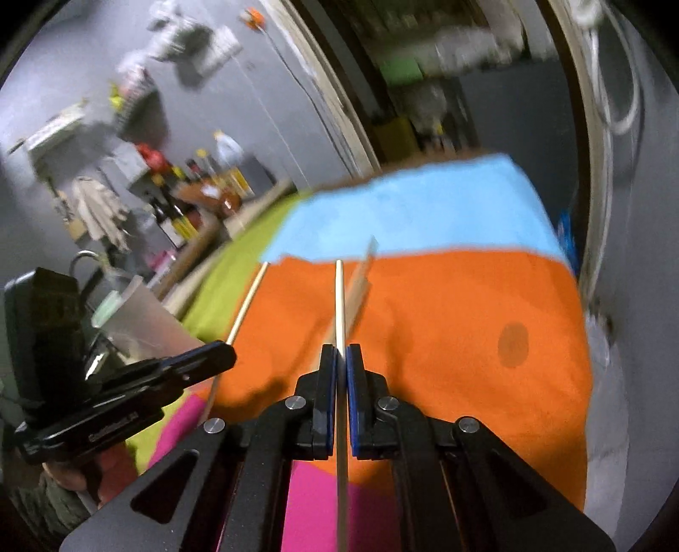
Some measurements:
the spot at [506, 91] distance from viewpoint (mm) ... 588
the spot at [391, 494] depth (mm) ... 104
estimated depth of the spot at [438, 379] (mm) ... 147
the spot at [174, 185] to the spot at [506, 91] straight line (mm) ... 1253
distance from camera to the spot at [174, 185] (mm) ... 773
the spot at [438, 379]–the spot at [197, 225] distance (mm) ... 841
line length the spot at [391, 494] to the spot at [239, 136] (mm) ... 880
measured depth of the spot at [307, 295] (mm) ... 267
